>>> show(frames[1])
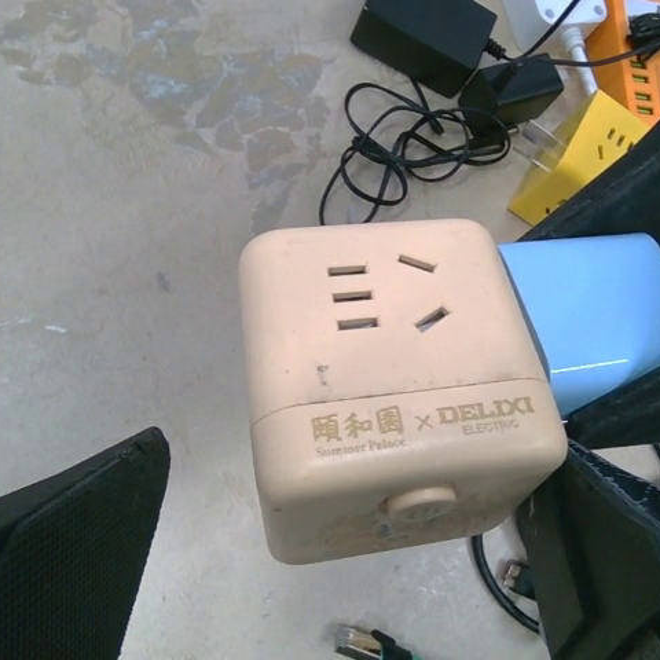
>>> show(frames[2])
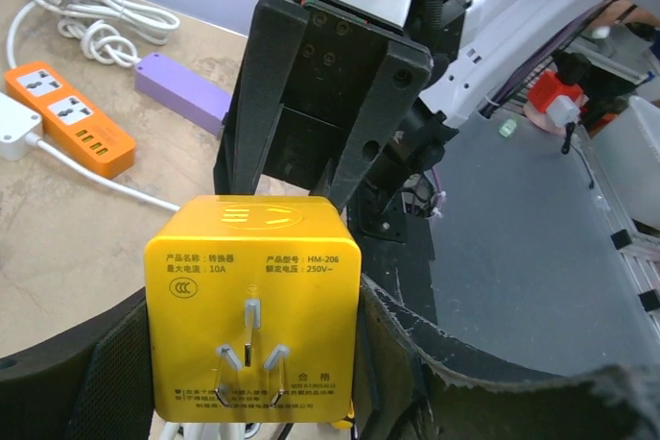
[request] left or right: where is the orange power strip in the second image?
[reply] left
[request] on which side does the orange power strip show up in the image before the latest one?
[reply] right
